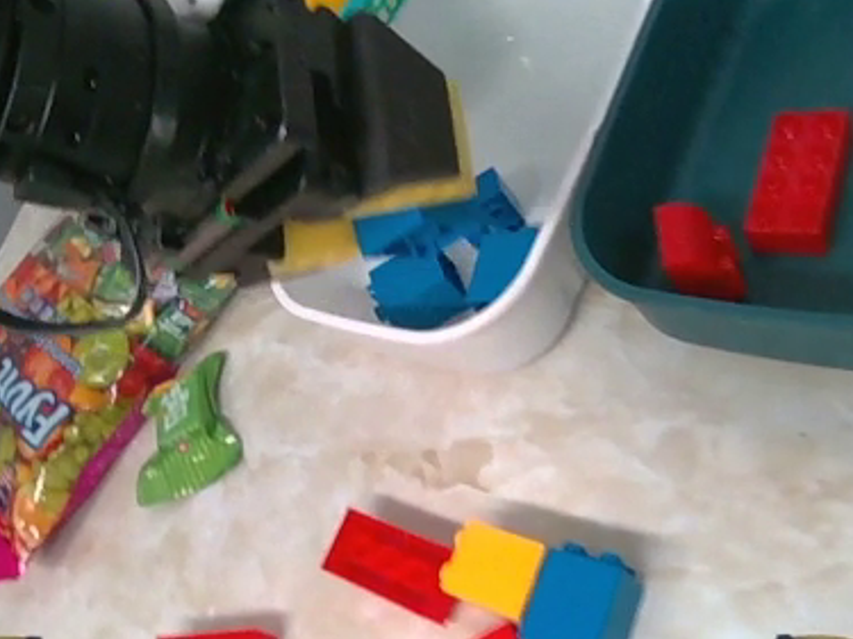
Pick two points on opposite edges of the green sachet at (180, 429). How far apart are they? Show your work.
Physical size ≈ 7.0 cm
Opposite edges: (171, 380), (193, 492)
Size in pixels = √((193 − 171)² + (492 − 380)²) = 114 px
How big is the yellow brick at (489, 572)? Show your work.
Physical size ≈ 3.2 cm
Opposite edges: (477, 604), (506, 530)
Size in pixels = √((506 − 477)² + (604 − 530)²) = 79 px
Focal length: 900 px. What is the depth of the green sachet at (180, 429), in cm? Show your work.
Depth = focal length × physical size / size in pixels = 900 × 7.0 / 114 = 55.3 cm
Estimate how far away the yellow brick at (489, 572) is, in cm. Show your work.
Depth = focal length × physical size / size in pixels = 900 × 3.2 / 79 = 36.5 cm
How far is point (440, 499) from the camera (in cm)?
43.1
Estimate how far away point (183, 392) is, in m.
0.533
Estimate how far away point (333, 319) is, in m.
0.430
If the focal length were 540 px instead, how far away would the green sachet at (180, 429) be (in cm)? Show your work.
Depth = focal length × physical size / size in pixels = 540 × 7.0 / 114 = 33.2 cm
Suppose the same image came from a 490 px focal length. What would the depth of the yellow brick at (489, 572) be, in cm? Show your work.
Depth = focal length × physical size / size in pixels = 490 × 3.2 / 79 = 19.8 cm
